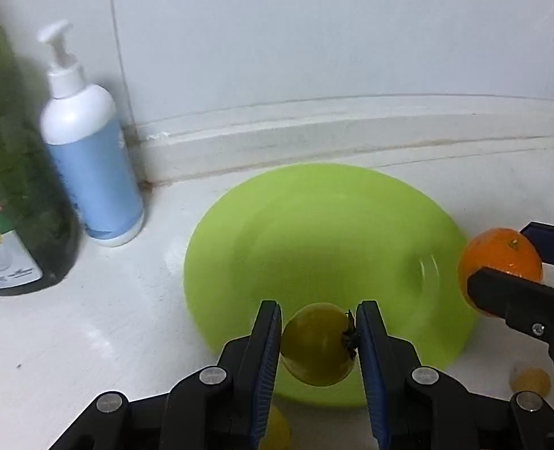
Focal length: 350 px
**Judging by depth only, is the smaller yellow-green fruit near (317, 342) nearer to the viewer than the spot at (435, 298)? Answer yes or no.**
yes

**Estimate the distance from the camera to the spot at (327, 427). Measure in centimetres. Tell me briefly.**
Somewhere near 18.2 cm.

**How far back from the lens is the spot at (182, 358) in centimetres? Answer in a sentence.**
It's roughly 21.6 cm from the lens.

**Determine whether the spot at (92, 287) is positioned at a distance of less than 10 cm from the camera. Answer yes or no.**
no

**The spot at (216, 269) — depth in centimetres? Answer in a sentence.**
It's 24.9 cm away.

